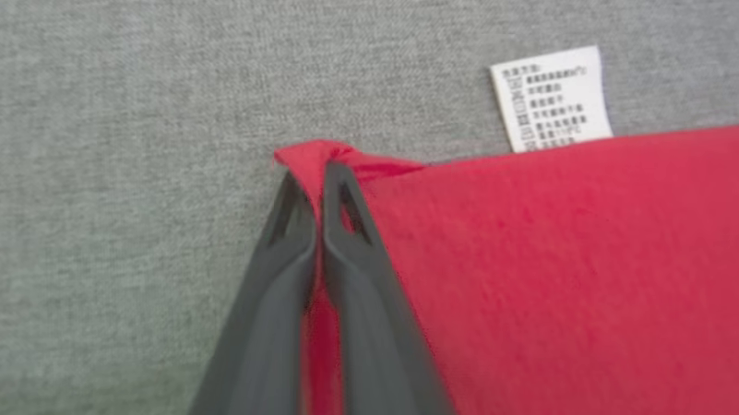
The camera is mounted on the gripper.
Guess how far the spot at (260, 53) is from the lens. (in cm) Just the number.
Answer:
10
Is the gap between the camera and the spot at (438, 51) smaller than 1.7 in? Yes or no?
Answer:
no
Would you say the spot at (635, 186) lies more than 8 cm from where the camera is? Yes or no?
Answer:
yes
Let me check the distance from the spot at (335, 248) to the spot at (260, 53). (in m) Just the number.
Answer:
0.05
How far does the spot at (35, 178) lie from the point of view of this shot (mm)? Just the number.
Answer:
94
